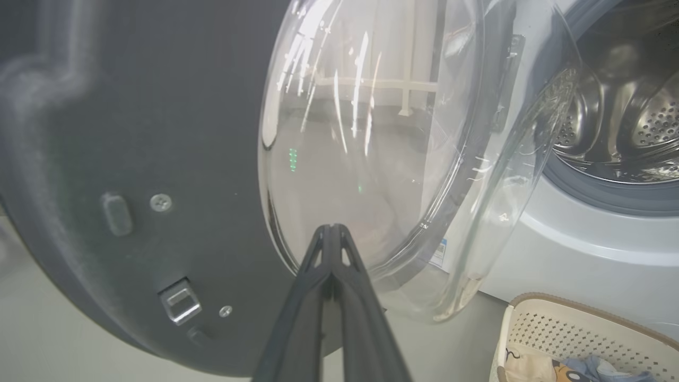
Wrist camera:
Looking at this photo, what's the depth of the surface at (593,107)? roughly 54.4 cm
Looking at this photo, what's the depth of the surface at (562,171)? roughly 38.6 cm
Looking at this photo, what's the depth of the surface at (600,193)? roughly 37.1 cm
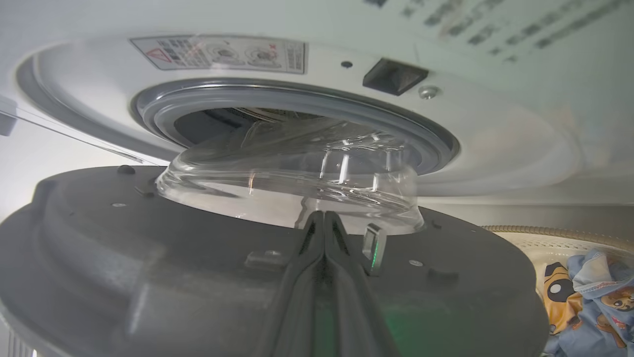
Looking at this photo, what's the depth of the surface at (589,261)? roughly 32.7 cm
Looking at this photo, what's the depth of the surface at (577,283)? roughly 33.7 cm
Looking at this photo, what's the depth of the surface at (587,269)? roughly 33.3 cm
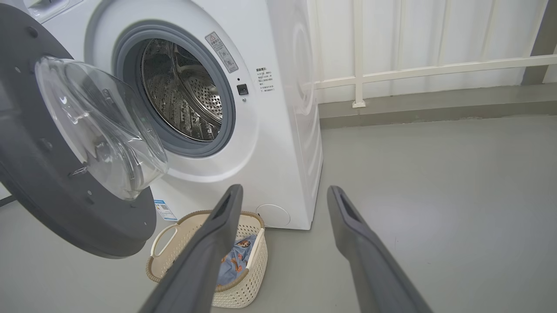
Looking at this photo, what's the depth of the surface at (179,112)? roughly 69.3 cm
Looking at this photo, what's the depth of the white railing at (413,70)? roughly 104.4 cm
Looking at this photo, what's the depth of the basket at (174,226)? roughly 59.9 cm
